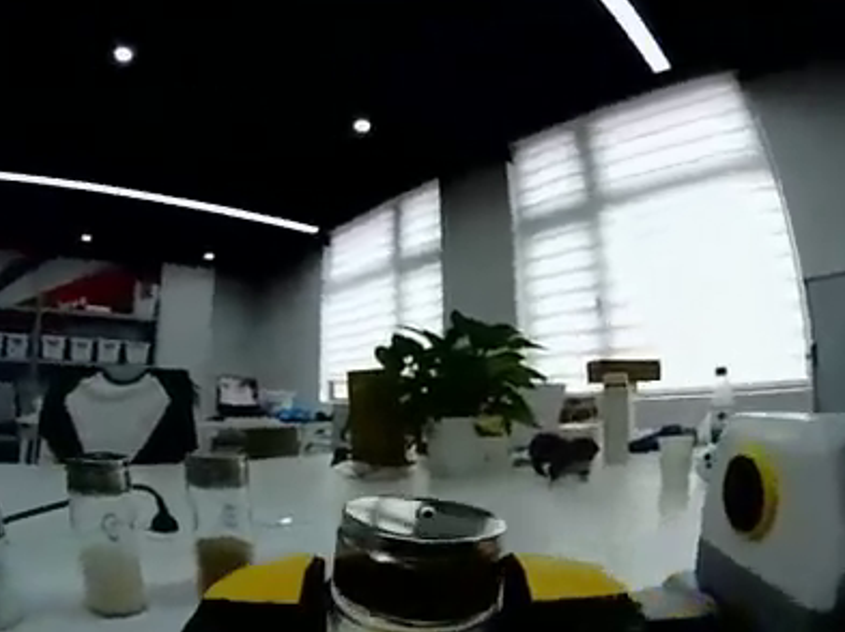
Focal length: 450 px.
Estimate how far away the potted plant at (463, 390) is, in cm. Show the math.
Physical size ≈ 29.5 cm
Edge pixels: (403, 416), (526, 364)
Size in pixels = √((526 − 403)² + (416 − 364)²) = 134 px
Distance = focal length × physical size / size in pixels = 450 × 29.5 / 134 = 99.1 cm
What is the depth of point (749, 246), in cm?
176.5
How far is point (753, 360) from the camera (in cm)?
175.7
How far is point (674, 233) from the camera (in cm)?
209.1
